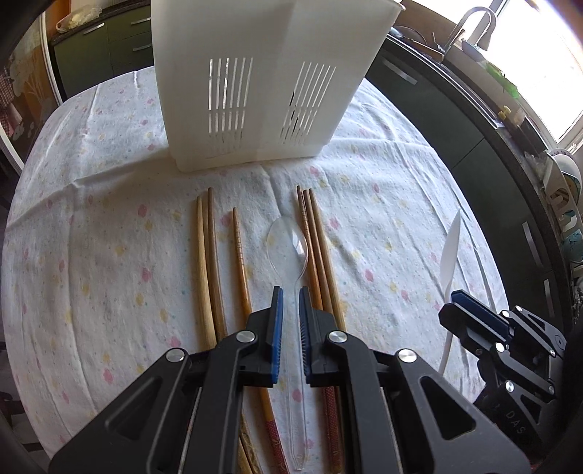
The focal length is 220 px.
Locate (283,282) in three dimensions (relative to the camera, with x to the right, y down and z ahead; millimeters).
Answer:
(-4, 28, 147)

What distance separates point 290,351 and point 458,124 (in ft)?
2.068

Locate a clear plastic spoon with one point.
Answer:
(292, 252)

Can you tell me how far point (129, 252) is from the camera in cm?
12.7

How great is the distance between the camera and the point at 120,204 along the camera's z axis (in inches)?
5.42

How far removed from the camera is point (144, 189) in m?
0.148

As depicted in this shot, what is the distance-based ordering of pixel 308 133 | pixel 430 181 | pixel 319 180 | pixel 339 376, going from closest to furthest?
pixel 339 376 < pixel 308 133 < pixel 319 180 < pixel 430 181

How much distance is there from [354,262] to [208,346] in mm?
118

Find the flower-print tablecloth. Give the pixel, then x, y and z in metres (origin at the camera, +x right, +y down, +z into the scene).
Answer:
(109,255), at (-0.128, 0.012, 0.121)

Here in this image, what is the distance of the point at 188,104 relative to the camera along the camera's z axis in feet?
0.347

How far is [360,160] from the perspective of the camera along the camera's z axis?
21.9cm

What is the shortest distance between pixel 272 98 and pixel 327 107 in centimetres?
4.4

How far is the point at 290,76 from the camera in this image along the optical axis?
4.31 inches

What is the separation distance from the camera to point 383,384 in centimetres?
6.4

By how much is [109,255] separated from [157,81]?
119mm

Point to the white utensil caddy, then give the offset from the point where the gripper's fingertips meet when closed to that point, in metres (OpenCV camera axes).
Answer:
[255,84], offset (-0.020, -0.126, -0.021)

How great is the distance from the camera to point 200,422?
0.039 meters

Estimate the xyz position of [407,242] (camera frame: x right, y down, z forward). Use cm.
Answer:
(11.0, 0.3, 18.8)

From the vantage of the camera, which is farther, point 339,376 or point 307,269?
point 307,269

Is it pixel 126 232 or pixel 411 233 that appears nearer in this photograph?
pixel 126 232
